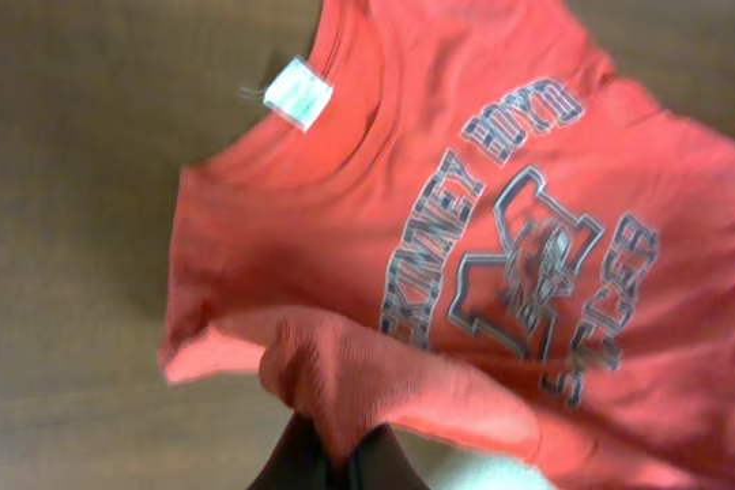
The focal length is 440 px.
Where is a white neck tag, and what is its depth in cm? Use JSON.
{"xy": [297, 95], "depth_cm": 29.6}
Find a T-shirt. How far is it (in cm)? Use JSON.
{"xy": [521, 219], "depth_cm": 36.2}
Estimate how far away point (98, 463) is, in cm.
26.2
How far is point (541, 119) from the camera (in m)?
0.363
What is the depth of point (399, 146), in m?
0.327
